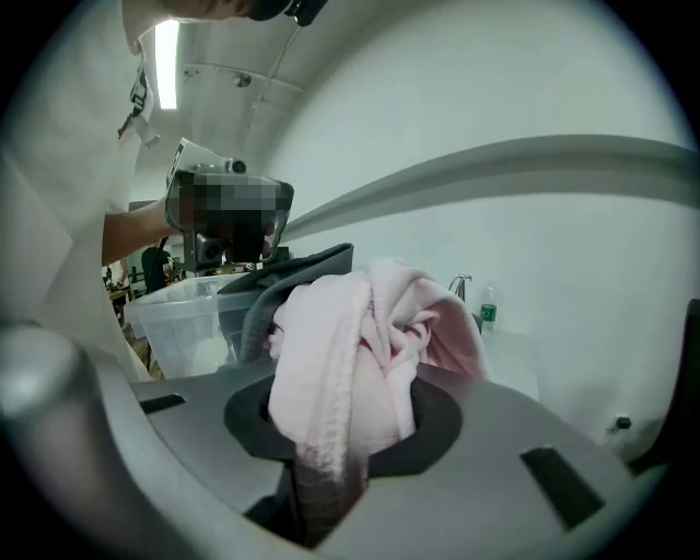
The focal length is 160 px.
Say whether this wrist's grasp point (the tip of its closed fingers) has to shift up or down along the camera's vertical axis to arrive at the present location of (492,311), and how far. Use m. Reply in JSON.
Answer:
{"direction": "down", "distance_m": 0.090}

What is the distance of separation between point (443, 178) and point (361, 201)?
564 mm

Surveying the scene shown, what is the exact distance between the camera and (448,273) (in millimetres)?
717

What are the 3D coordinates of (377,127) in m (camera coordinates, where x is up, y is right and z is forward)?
(0.824, 0.180, 0.729)

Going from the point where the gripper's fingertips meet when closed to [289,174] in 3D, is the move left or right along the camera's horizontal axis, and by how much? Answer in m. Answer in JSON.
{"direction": "left", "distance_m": 0.628}

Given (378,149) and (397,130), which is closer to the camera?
(397,130)

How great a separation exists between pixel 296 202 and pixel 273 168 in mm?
1118

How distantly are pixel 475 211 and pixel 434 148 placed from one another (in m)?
0.320

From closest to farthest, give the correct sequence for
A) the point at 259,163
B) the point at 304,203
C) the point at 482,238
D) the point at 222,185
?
the point at 222,185
the point at 482,238
the point at 304,203
the point at 259,163

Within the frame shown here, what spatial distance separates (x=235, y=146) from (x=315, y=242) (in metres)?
2.707

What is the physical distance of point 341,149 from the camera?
975 mm

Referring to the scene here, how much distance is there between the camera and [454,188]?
633mm

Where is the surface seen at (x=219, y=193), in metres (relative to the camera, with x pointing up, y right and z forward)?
(0.059, -0.090, 0.094)

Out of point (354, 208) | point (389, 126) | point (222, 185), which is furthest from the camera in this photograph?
point (354, 208)

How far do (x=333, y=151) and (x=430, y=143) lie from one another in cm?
75.6

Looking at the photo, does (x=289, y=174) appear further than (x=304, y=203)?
Yes

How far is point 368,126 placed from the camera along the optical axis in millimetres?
778

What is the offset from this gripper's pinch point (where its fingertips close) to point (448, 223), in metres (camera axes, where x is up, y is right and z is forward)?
(0.297, 0.493, 0.579)

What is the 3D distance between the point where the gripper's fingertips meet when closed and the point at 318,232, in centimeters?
154.1

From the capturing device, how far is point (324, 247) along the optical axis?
151.0 cm

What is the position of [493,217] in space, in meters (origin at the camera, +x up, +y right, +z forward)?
(0.241, 0.611, 0.526)

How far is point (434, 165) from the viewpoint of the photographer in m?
0.601

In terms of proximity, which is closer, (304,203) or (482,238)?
(482,238)

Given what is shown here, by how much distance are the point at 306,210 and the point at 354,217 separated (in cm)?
49.4

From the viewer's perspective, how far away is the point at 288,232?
7.079 feet

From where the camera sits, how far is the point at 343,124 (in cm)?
92.2

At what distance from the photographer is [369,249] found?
3.601 ft
